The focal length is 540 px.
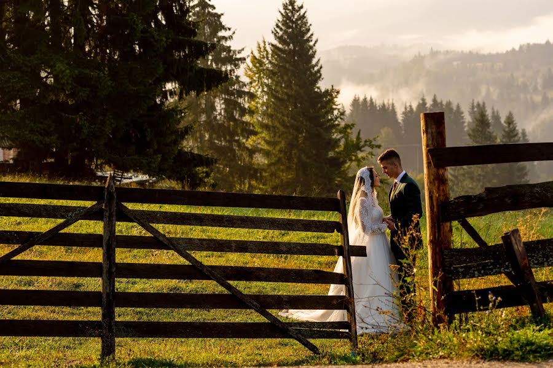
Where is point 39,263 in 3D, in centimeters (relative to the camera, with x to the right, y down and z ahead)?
(-262, 88, 597)

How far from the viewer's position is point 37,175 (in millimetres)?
18750

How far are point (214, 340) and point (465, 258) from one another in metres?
3.58

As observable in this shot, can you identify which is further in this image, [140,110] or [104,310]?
[140,110]

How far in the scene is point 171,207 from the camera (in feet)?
48.4

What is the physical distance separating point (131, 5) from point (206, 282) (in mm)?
13109

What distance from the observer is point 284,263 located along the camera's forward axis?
11.7 metres

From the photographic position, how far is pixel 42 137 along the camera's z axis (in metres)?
17.7

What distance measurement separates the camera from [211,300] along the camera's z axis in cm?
624

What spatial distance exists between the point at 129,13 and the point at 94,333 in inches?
626

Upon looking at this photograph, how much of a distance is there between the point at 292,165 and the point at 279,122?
11.5 feet

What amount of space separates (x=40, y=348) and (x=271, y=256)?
20.3 feet

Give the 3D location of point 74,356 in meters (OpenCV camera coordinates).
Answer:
(-2.32, 1.97, 6.20)

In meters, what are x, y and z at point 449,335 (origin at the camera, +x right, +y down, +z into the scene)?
(1.69, 1.48, 5.28)

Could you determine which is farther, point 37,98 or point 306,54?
point 306,54

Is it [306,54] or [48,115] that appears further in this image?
[306,54]

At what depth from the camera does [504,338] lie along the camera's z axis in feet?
16.3

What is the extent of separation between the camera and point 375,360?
5652 mm

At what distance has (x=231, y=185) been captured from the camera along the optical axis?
3947 cm

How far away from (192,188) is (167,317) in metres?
12.8

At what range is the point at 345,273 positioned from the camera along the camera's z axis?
682 cm

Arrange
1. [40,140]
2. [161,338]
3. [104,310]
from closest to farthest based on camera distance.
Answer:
[104,310] → [161,338] → [40,140]

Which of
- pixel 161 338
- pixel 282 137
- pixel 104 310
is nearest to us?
pixel 104 310
